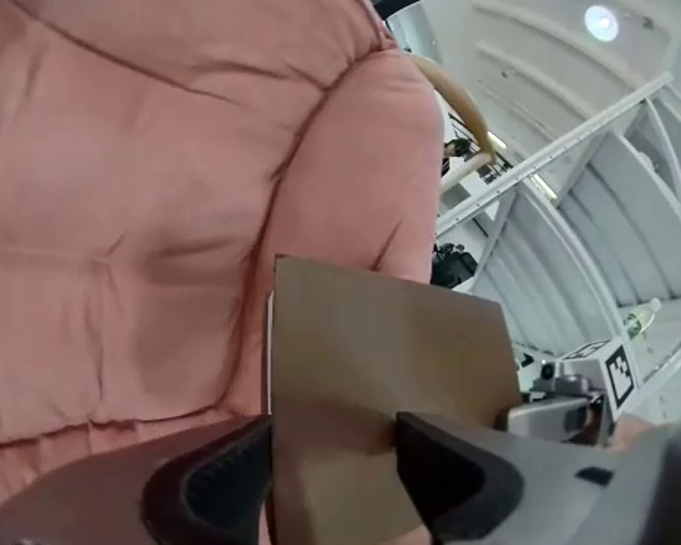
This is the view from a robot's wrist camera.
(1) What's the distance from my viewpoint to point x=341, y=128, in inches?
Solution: 8.0 inches
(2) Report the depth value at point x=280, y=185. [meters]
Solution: 0.213 meters
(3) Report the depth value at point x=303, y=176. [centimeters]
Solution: 20.7 centimeters
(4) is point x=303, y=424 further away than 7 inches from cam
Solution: no
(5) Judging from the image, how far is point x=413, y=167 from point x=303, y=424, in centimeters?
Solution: 25.1 centimeters
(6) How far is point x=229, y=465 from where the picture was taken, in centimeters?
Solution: 4.8 centimeters
